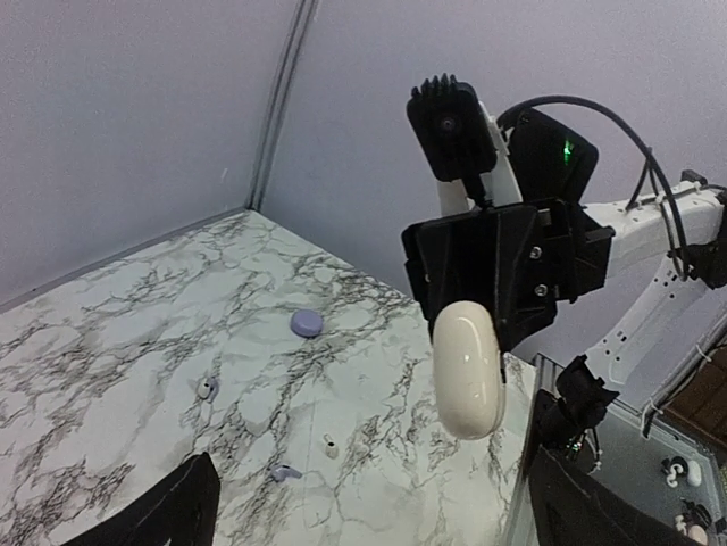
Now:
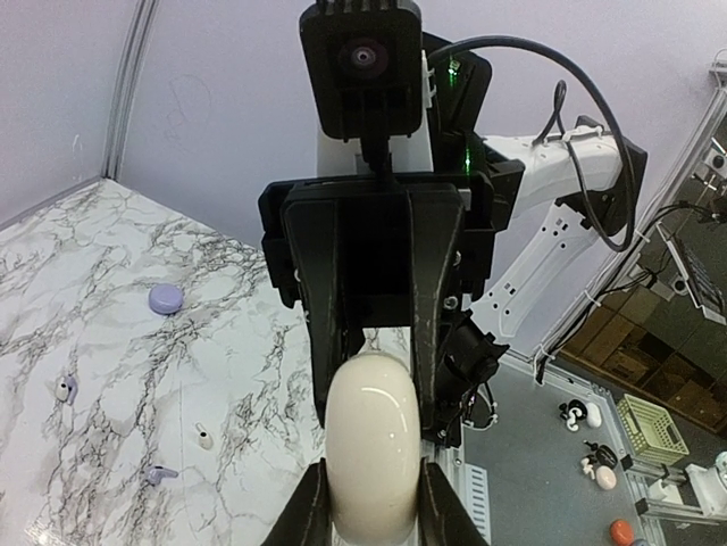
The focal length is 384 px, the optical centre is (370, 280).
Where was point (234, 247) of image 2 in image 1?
[371, 283]
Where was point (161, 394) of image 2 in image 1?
[296, 405]
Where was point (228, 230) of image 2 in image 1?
[366, 267]
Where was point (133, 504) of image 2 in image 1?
[255, 495]
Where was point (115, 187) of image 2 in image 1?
[259, 218]
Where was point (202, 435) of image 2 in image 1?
[330, 444]
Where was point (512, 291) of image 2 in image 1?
[624, 339]
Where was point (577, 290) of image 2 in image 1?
[689, 345]
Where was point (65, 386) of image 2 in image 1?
[207, 386]
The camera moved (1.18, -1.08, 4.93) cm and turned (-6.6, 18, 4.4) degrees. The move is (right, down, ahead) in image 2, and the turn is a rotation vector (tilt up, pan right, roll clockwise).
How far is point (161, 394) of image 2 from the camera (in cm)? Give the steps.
In image 1: (296, 405)
Lens distortion: too large to triangulate
Depth by eye ≈ 37.4 cm
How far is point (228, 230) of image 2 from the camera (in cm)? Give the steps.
In image 1: (366, 267)
Lens distortion: too large to triangulate
Depth by eye ≈ 73.2 cm
